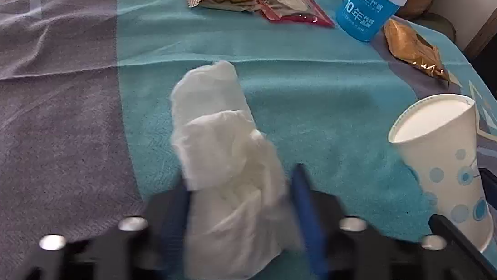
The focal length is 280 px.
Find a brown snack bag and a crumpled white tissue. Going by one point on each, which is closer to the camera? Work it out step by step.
Brown snack bag: pixel (413, 51), depth ≈ 29.0 cm
Crumpled white tissue: pixel (227, 167), depth ≈ 10.2 cm
Depths: 10.2 < 29.0
Answer: crumpled white tissue
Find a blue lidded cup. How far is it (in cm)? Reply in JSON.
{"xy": [372, 3], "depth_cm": 24.4}
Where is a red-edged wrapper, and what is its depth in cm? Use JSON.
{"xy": [293, 5], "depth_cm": 25.9}
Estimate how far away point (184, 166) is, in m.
0.100
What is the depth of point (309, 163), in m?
0.152
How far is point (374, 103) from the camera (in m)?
0.209
